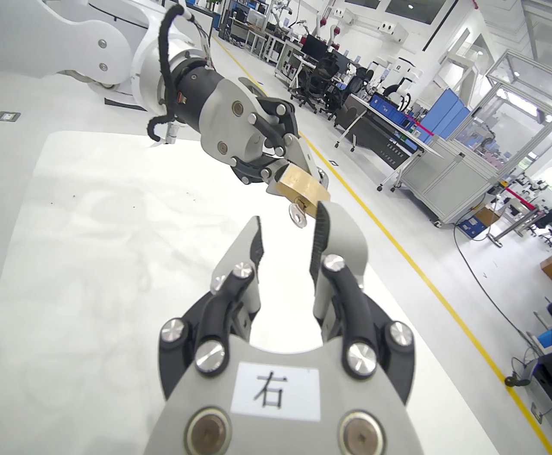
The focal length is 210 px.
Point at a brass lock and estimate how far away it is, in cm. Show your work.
Location: (302, 185)
Edges: (291, 203), (312, 177)
Span in the image = √((312 - 291)² + (203 - 177)²) = 33 px
Real span ≈ 2.7 cm
Depth = focal length × real span / span in the image = 210 × 2.7 / 33 = 17.2 cm
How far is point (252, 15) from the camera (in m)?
4.55
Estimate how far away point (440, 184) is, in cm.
264.3
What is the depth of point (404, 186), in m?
3.27
